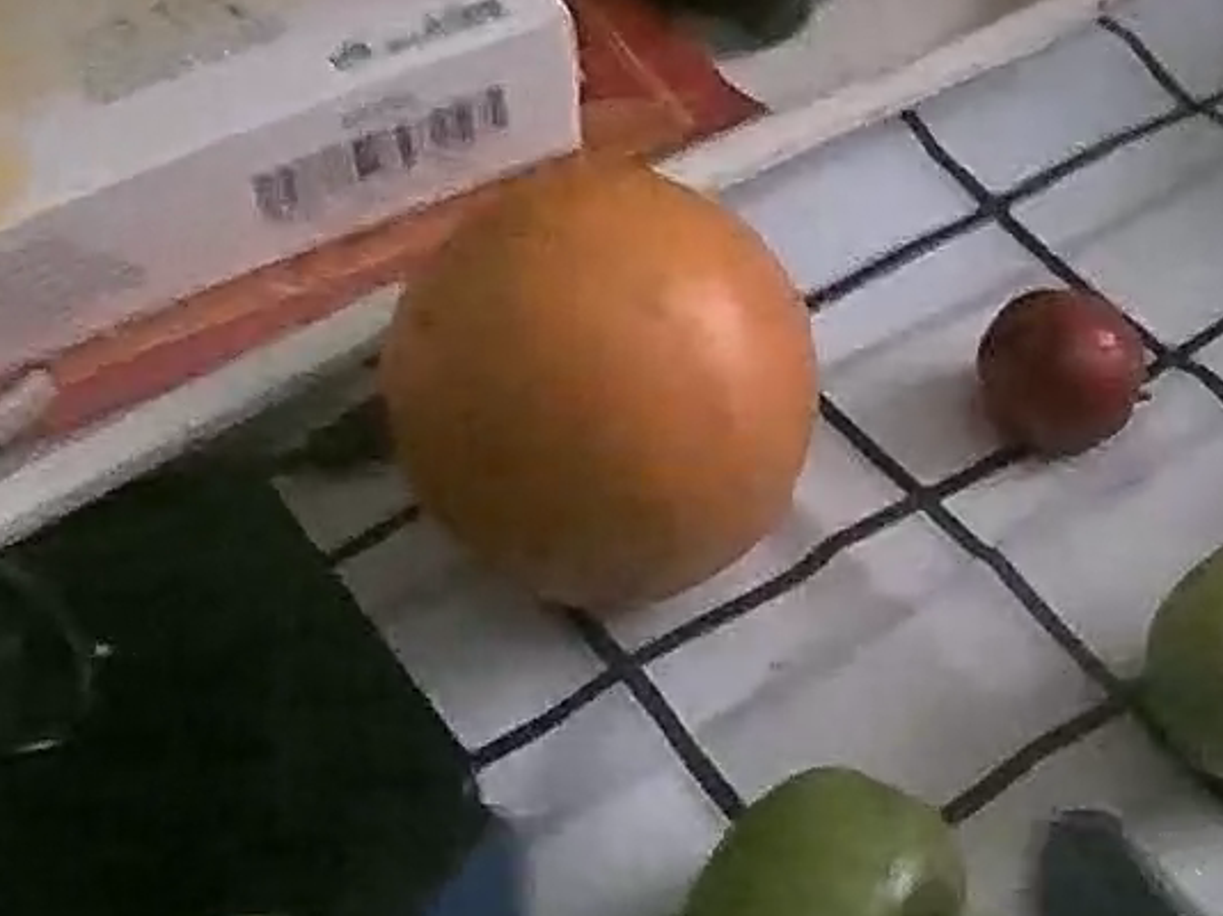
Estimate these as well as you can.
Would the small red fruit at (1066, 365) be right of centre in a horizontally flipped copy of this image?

no

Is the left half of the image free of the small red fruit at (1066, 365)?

yes

